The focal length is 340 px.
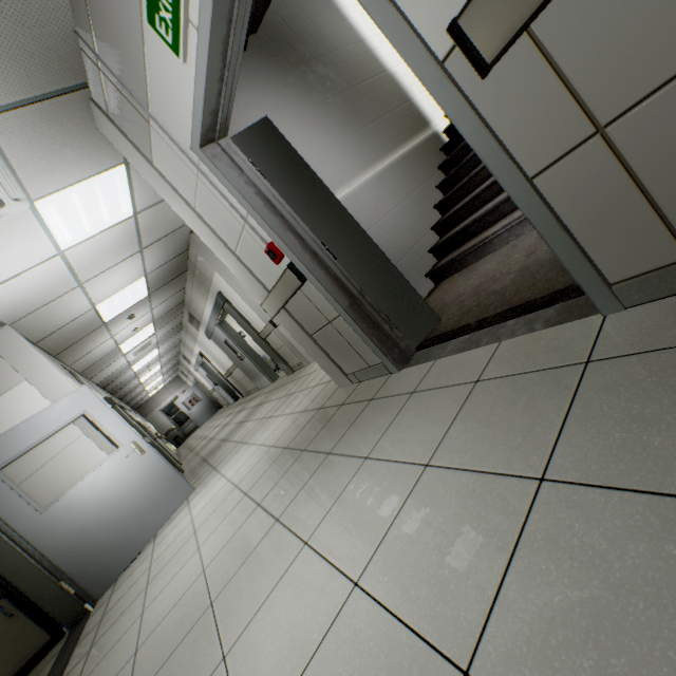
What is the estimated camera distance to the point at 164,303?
830cm

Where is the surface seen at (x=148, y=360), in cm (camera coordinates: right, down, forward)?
(-674, 81, 1201)

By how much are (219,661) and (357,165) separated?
171 inches

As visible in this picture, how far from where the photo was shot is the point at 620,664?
574 millimetres

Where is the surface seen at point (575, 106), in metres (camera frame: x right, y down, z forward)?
(0.71, -0.70, 1.01)

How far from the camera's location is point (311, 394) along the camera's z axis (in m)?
4.25

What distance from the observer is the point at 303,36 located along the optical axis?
4172 millimetres

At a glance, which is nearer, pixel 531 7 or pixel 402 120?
pixel 531 7

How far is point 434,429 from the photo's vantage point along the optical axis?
1.57 meters

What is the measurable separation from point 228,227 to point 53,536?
3.76 m

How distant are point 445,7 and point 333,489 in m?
2.03

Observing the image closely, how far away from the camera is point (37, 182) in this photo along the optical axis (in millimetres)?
3061

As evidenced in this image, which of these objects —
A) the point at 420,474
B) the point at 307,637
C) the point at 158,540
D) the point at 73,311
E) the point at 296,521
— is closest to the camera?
the point at 307,637

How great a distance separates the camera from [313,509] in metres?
1.80

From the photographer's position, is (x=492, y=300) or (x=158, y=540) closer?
(x=492, y=300)

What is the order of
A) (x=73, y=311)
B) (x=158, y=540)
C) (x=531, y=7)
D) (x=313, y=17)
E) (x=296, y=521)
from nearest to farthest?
1. (x=531, y=7)
2. (x=296, y=521)
3. (x=158, y=540)
4. (x=313, y=17)
5. (x=73, y=311)

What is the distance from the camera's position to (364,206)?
3.91m

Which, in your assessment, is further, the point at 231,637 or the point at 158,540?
the point at 158,540

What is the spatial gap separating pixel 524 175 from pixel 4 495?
5.20 metres

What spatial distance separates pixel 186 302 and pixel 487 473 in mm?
9689

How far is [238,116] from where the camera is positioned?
3469mm

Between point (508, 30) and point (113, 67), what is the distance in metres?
2.67

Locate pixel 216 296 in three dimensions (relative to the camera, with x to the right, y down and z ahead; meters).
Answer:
(-2.75, -0.94, 7.62)
